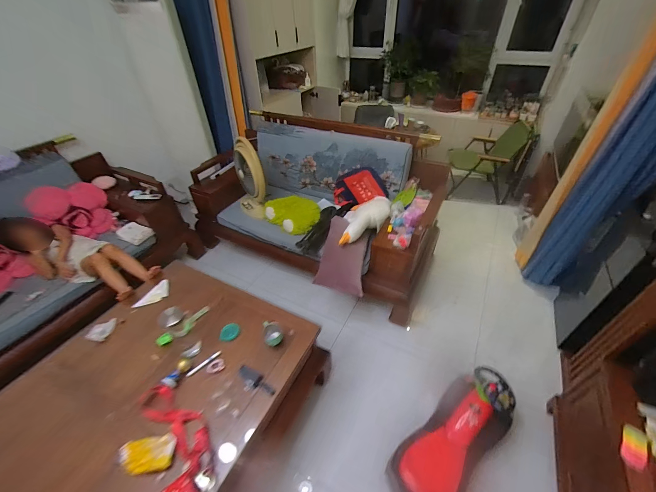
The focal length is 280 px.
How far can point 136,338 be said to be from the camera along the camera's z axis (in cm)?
126.1

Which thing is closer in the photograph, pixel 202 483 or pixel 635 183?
pixel 202 483

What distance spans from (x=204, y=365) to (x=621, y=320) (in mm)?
1847

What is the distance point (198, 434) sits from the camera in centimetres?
97.0

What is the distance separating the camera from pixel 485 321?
184.5cm

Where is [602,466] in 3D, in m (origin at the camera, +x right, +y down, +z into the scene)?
(0.986, 0.790, 1.020)

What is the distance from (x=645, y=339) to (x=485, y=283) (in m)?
0.90

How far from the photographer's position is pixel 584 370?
1.40m

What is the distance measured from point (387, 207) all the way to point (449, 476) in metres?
1.34

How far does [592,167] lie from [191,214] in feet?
8.55

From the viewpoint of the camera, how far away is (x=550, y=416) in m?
1.40

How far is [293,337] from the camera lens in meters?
1.27

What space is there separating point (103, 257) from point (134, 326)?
1.510ft

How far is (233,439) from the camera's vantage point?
3.226 ft

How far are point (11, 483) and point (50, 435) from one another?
5.24 inches

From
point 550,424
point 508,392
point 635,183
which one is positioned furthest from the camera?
point 635,183

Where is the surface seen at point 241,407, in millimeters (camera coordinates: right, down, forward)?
(-320, 600, 1053)

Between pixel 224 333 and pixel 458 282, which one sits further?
pixel 458 282

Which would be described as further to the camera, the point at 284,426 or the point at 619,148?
the point at 619,148

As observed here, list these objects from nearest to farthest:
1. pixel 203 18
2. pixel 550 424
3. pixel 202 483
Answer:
pixel 202 483, pixel 550 424, pixel 203 18

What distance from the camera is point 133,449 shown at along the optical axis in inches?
36.63

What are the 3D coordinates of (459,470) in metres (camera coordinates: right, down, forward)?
(0.542, 0.923, 1.169)

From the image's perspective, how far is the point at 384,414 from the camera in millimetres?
1578
